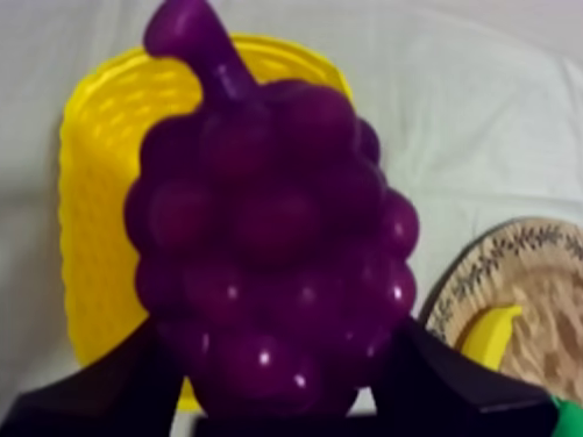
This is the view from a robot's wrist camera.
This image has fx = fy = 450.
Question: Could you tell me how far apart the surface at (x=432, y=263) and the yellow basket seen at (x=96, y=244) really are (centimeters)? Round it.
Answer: 29 centimeters

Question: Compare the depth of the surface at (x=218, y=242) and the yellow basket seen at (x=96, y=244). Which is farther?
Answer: the yellow basket seen at (x=96, y=244)

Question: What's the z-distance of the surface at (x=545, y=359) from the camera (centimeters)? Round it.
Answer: 40 centimeters

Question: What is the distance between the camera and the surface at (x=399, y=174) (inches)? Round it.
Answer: 16 inches

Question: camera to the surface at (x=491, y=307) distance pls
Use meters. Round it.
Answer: 0.40 meters

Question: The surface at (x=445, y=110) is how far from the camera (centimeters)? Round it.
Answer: 44 centimeters

